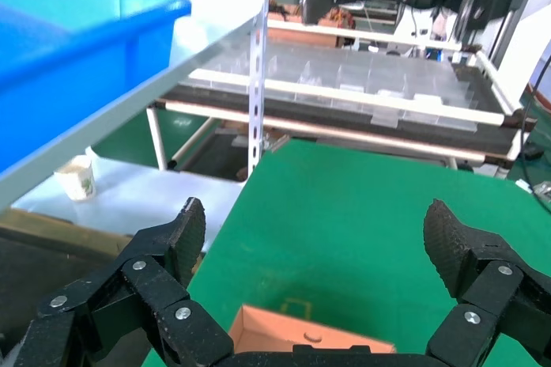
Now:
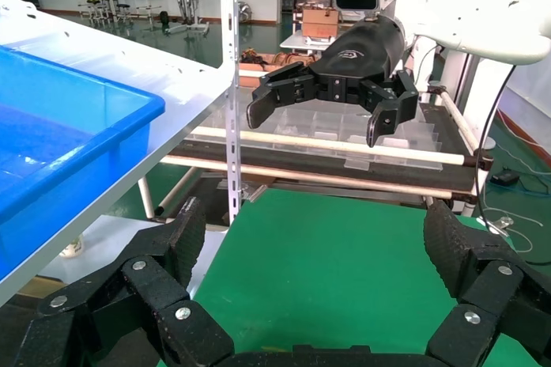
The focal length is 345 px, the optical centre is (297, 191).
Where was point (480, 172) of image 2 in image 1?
[519, 133]
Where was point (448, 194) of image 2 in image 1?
[481, 157]
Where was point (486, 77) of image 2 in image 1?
[526, 36]
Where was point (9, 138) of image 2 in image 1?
[7, 36]
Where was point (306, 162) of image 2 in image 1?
[329, 116]
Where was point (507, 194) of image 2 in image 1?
[529, 168]
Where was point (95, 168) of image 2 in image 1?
[108, 66]
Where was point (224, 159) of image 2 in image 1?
[244, 107]
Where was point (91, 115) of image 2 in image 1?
[103, 21]
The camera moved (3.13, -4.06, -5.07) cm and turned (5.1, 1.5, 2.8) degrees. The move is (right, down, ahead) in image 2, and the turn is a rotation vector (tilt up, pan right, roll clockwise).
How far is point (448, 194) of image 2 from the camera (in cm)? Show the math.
In image 1: (481, 157)
Lens distortion: small
Corrected for the turn = (481, 157) rotated by (-5.1, -1.5, -2.8) degrees = (467, 180)
Disparity in x = 467 - 448 = 19 px
Pixels from centre = 467 - 297 = 170 px
Depth = (focal length * move right - pixels from centre * move ahead) / disparity = (345 * 3.13 - 170 * (-5.07)) / 19 = (1079.85 - (-861.9)) / 19 = 1941.75 / 19 = 102.2 cm
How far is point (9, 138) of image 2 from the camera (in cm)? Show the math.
In image 1: (7, 36)
Lens distortion: small
Corrected for the turn = (7, 36) rotated by (-5.1, -1.5, -2.8) degrees = (-5, 83)
Disparity in y = 83 - 138 = -55 px
Pixels from centre = 83 - 191 = -108 px
Depth = (focal length * move down - pixels from centre * move ahead) / disparity = (345 * (-4.06) - (-108) * (-5.07)) / (-55) = (-1400.7 - 547.56) / (-55) = -1948.26 / (-55) = 35.4 cm
